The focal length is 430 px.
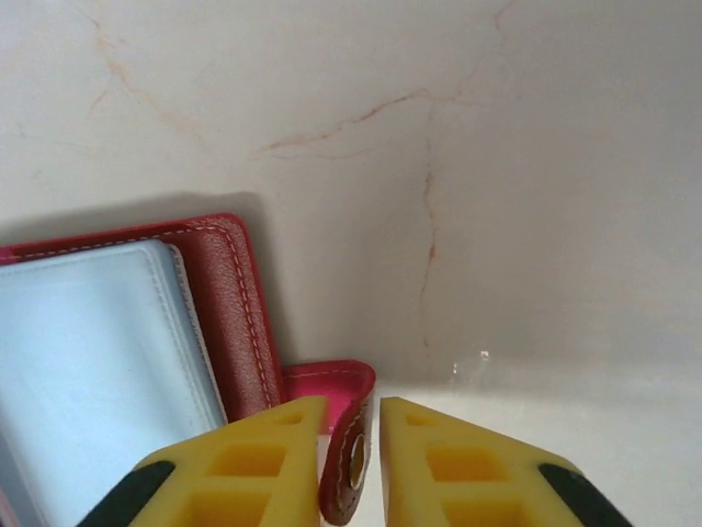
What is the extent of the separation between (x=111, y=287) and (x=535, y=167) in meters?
0.10

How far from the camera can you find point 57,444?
121mm

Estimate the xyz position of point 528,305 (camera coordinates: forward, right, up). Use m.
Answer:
(0.102, 0.043, -0.010)

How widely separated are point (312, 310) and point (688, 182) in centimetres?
8.9

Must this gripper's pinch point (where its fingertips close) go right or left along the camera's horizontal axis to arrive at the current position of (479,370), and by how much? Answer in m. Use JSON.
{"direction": "right", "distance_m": 0.031}

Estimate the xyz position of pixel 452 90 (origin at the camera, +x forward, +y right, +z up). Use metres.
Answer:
(0.091, 0.022, 0.037)

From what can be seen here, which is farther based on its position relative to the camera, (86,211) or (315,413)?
(86,211)

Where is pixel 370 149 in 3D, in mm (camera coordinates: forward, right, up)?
(95, 5, 25)

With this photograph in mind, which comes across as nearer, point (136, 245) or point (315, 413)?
point (315, 413)

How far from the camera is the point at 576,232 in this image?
0.319ft

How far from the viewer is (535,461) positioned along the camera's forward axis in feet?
0.21

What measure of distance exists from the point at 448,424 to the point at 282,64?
8.0 centimetres

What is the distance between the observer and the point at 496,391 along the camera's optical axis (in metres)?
0.11

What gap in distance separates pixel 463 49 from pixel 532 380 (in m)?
0.08

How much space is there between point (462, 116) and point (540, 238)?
0.03 m

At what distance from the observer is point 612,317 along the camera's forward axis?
0.335ft

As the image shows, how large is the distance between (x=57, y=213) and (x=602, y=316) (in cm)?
13.4

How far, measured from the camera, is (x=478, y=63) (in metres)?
0.09

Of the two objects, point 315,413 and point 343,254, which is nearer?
point 315,413

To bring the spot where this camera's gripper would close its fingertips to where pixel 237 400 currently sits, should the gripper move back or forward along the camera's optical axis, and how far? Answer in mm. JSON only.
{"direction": "forward", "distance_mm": 21}

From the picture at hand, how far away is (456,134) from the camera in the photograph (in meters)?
0.09

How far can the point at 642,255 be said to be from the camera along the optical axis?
98 mm

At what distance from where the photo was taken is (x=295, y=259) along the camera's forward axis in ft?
0.34

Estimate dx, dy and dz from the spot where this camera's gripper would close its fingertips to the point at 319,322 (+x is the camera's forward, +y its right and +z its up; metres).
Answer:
(0.013, -0.009, 0.019)

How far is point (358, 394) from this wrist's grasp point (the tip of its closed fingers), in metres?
0.009
